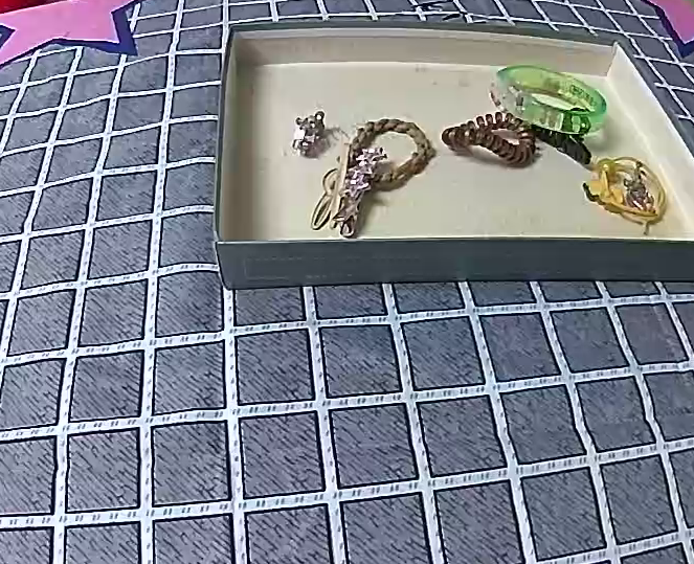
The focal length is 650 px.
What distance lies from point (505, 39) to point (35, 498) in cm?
41.8

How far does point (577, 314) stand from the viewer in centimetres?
31.9

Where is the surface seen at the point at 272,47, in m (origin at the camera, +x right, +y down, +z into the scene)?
(-0.049, -0.167, 0.434)

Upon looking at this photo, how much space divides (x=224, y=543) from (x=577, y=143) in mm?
306

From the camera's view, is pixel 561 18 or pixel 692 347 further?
pixel 561 18

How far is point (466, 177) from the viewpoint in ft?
1.217

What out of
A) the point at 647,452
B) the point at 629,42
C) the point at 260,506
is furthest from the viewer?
the point at 629,42

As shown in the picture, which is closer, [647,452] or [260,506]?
[260,506]

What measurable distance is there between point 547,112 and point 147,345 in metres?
0.267

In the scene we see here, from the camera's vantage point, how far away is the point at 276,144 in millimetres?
383

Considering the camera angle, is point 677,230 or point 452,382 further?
point 677,230

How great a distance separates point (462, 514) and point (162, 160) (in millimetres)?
264

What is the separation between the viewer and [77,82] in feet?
1.435

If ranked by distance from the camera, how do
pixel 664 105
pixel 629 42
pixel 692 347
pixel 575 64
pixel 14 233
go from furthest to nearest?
pixel 629 42 > pixel 575 64 > pixel 664 105 > pixel 14 233 > pixel 692 347

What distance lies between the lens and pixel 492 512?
0.252 metres

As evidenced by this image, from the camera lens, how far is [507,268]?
319 mm

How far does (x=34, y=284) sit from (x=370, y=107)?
0.233 metres

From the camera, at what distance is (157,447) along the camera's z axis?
0.262 meters

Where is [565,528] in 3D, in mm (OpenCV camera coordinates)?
(94, 101, 248)

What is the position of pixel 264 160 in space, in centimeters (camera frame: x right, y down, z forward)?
(-4.7, -7.2, 37.3)

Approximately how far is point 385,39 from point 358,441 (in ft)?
0.966

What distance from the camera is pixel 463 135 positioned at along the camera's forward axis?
14.86 inches

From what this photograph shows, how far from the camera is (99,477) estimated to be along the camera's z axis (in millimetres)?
252
